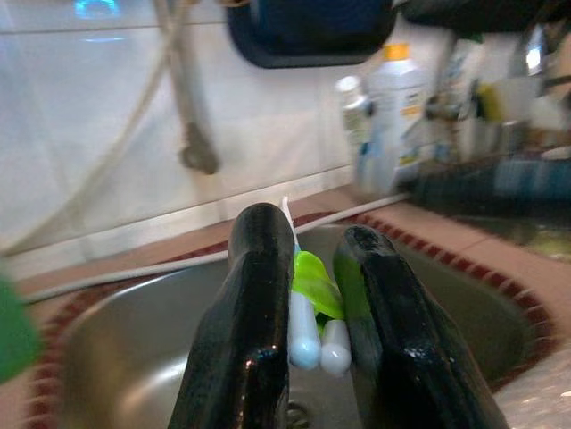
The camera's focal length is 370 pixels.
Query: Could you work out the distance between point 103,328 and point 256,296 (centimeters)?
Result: I get 40.6 cm.
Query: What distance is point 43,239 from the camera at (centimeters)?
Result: Close to 44.0 cm.
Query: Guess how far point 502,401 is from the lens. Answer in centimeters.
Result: Roughly 21.6 cm.
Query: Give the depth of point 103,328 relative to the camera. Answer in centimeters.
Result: Somewhere near 40.0 cm.
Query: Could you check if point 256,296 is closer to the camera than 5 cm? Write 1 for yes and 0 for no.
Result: 0
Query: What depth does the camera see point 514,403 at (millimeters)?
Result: Looks like 214 mm.
